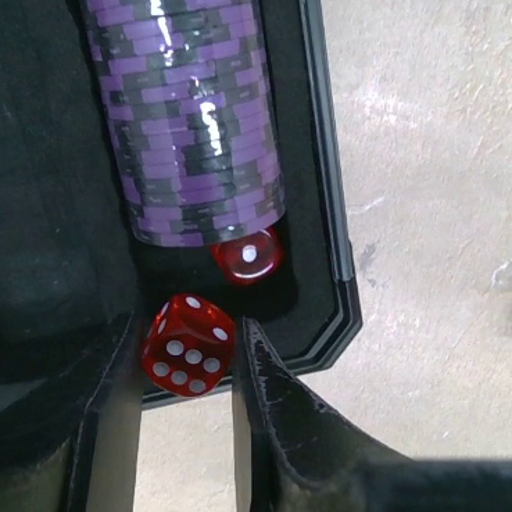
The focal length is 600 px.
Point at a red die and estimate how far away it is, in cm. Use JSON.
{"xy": [250, 256], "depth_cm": 16.3}
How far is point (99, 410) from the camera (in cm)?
8.5
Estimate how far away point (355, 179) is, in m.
0.209
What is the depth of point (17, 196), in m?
0.165
